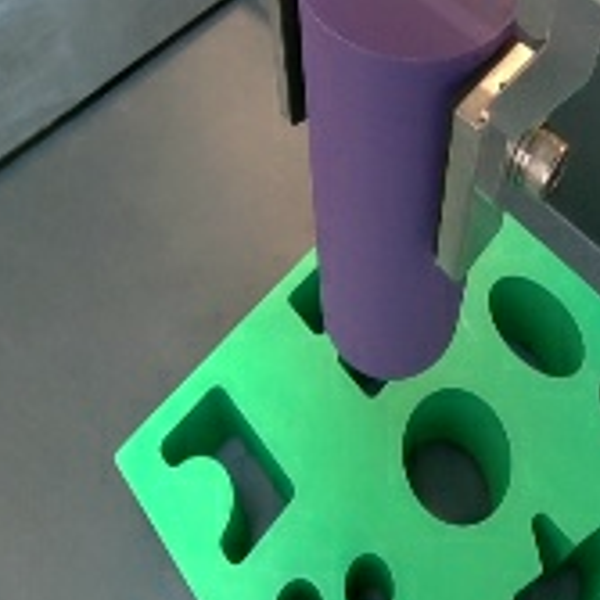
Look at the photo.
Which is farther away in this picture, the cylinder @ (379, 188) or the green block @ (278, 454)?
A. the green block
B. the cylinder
A
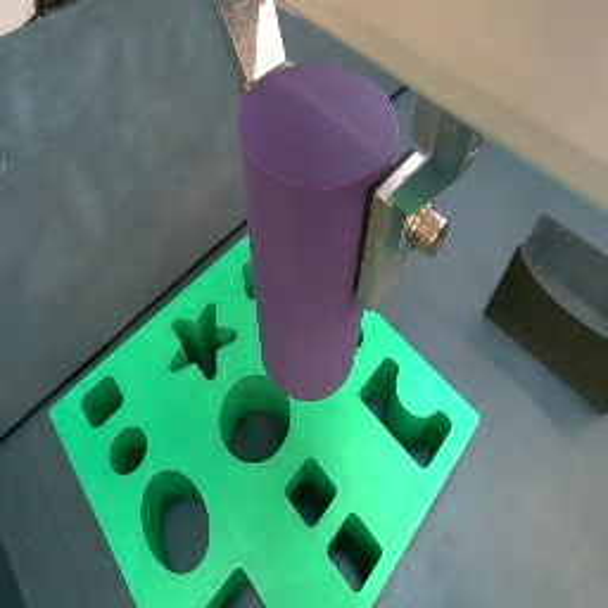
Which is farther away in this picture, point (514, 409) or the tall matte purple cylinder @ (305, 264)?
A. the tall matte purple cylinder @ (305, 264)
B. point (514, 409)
B
